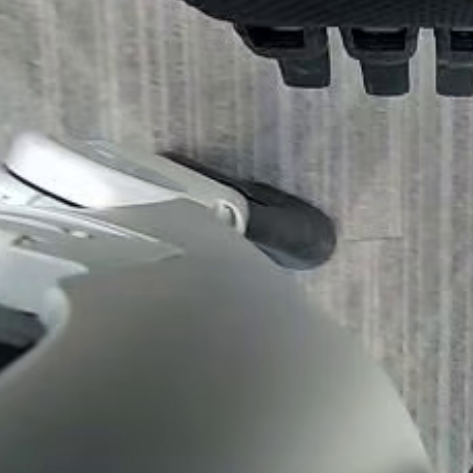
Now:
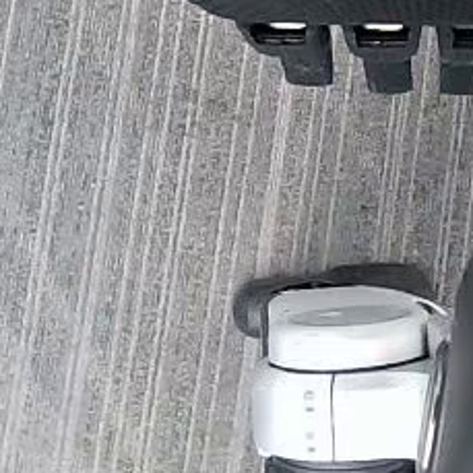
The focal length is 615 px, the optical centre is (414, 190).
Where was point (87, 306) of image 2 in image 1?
[110, 58]
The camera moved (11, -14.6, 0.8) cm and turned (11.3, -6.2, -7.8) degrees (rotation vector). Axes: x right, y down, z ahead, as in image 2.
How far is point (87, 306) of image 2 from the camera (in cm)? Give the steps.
Same point in image 1: (110, 58)
Lens distortion: small
Corrected for the turn = (110, 58) rotated by (-11.3, 6.2, 7.8) degrees = (207, 151)
Shift in y = 151 - 306 = -155 px
Pixels from centre = 151 - 190 = -39 px
Depth = (focal length * move down - pixels from centre * move ahead) / shift = (615 * (-14.6) - (-39) * 0.8) / (-155) = (-8979 - (-31.2)) / (-155) = -8947.8 / (-155) = 57.7 cm
